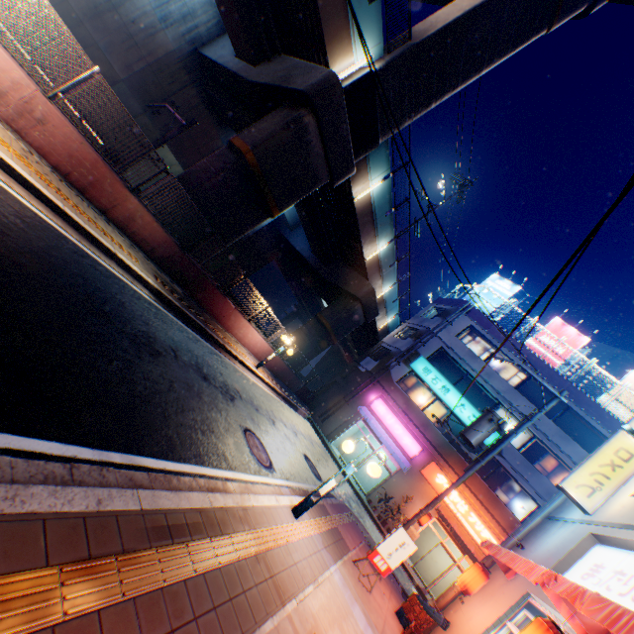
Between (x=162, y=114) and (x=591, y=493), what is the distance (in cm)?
2424

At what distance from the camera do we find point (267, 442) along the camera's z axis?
9781 mm

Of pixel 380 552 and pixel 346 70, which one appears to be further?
pixel 346 70

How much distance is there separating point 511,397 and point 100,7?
30.8 m

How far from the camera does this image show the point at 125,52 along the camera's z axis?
14953 mm

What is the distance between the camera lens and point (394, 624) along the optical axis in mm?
8461

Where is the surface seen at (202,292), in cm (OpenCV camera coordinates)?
(-455, -96, 1260)

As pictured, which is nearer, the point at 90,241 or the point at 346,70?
the point at 90,241

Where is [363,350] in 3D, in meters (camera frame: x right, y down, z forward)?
(5.86, 4.22, 40.34)

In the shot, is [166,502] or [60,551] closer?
[60,551]

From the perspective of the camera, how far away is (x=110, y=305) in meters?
6.15

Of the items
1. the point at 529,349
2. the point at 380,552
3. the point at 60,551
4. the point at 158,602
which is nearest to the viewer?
the point at 60,551

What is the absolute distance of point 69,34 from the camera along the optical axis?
20.9 feet

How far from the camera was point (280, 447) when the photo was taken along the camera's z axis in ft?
35.4

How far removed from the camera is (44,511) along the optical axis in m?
2.36

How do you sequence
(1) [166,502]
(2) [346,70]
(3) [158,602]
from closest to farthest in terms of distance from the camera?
(3) [158,602] → (1) [166,502] → (2) [346,70]

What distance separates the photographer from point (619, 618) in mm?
3268

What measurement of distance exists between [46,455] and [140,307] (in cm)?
511

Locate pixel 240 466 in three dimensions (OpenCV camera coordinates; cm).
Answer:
(-163, 316, 671)

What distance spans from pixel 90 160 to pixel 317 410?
69.7ft

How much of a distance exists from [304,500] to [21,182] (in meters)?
8.57

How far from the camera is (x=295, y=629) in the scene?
4262 mm

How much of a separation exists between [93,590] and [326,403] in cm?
2343
